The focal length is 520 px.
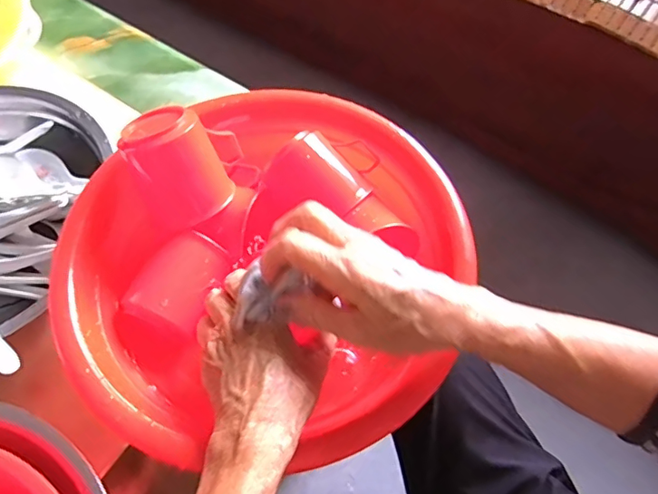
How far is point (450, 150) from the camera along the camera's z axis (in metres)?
1.08

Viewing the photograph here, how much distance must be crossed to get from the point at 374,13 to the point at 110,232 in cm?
71.9

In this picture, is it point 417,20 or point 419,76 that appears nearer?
point 417,20

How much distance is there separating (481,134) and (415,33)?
235mm

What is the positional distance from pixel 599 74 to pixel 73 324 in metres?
0.78

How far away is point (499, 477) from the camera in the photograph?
47.0 cm

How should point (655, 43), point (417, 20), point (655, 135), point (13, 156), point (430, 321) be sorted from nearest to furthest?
point (430, 321), point (13, 156), point (655, 43), point (655, 135), point (417, 20)

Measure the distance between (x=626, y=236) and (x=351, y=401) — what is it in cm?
81.1

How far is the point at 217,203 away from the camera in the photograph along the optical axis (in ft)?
1.42

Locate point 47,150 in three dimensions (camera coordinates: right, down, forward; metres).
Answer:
(-0.274, -0.094, 0.502)

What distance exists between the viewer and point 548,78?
84.4cm

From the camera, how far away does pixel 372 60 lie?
1020 millimetres

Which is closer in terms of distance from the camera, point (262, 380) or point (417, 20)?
point (262, 380)

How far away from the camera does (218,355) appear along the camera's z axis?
32.9 cm

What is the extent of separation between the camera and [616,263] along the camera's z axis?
1023 mm

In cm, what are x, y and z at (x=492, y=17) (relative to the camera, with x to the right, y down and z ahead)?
(25.9, -36.3, 81.9)

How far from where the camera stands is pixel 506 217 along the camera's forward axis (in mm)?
1118

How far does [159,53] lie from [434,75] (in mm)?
553

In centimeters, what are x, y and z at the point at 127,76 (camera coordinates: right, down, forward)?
(-23.1, -19.5, 59.1)

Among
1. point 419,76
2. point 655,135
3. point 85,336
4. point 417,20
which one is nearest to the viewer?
point 85,336

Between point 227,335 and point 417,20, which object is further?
point 417,20

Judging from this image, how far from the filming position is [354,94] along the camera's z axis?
3.668 feet

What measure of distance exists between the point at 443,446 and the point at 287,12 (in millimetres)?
861
